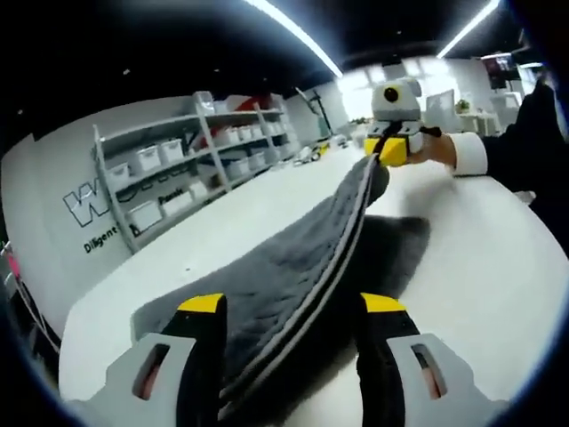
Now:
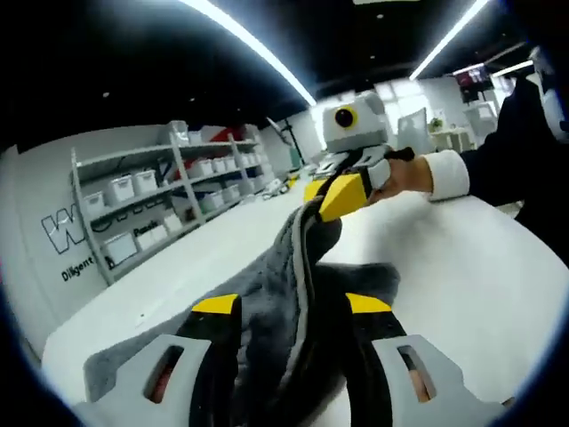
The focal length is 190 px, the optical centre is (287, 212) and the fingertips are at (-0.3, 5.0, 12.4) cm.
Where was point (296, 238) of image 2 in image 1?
[367, 176]
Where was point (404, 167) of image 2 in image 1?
[434, 141]
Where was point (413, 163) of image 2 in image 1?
[441, 139]
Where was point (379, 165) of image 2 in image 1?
[416, 135]
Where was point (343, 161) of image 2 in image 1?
[387, 128]
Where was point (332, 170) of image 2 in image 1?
[380, 133]
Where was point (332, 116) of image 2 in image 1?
[382, 92]
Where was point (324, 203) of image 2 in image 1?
[382, 154]
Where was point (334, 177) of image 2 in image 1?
[385, 138]
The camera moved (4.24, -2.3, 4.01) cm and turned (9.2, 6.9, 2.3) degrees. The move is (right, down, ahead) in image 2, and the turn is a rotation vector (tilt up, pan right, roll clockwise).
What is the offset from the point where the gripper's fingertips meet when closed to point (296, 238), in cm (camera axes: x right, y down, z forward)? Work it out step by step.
Match in image 1: (367, 176)
Lens distortion: too large to triangulate
Estimated depth ≈ 11.3 cm
Right of the camera = (x - centre x) * depth / focal length = (296 - 287) * 11.3 / 190 = 0.5 cm
Down from the camera = (y - centre y) * depth / focal length = (238 - 212) * 11.3 / 190 = 1.5 cm
From the fingertips = (right, down, depth) - fingertips = (0.5, 1.5, 11.3) - (-0.3, 5.0, 12.4) = (0.8, -3.5, -1.1) cm
Between the fingers? no
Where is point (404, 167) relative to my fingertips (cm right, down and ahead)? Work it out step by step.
Match in image 1: (434, 141)
Lens distortion: too large to triangulate
Estimated depth ≈ 23.5 cm
Right of the camera ≈ 17.3 cm
Down from the camera ≈ -6.7 cm
From the fingertips = (right, down, depth) - fingertips = (17.3, -6.7, 23.5) - (-0.3, 5.0, 12.4) = (17.6, -11.7, 11.1) cm
Between the fingers? no
